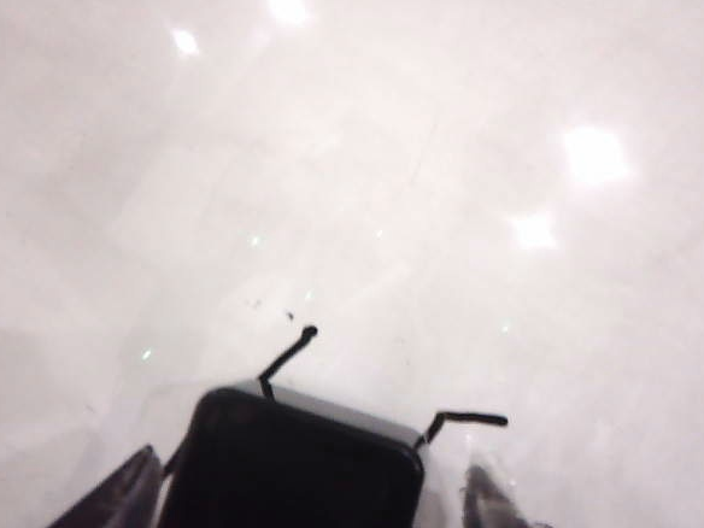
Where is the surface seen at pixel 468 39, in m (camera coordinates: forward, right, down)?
(0.146, 0.031, -0.060)

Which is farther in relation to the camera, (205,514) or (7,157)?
(7,157)

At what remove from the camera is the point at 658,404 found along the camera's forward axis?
126 millimetres

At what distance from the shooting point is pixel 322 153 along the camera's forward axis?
0.488 feet

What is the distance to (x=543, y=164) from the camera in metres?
0.14

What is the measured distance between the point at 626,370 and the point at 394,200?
2.72 inches

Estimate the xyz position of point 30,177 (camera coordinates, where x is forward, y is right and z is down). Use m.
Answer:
(0.163, -0.094, -0.025)

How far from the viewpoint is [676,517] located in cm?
12.2

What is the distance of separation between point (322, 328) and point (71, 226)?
0.08m

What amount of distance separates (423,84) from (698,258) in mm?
80

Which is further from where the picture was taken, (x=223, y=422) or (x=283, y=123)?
(x=283, y=123)

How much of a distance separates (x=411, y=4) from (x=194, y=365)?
0.375 feet

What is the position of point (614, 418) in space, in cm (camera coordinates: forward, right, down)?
(12.7, 6.1, 3.6)

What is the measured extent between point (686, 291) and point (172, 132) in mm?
140

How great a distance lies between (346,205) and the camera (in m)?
0.14

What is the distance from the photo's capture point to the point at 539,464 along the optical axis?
0.422ft

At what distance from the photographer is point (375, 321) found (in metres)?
0.14

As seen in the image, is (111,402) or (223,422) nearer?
(223,422)

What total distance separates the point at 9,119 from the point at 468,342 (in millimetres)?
150

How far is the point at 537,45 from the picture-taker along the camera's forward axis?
0.469 feet

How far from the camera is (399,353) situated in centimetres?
13.8
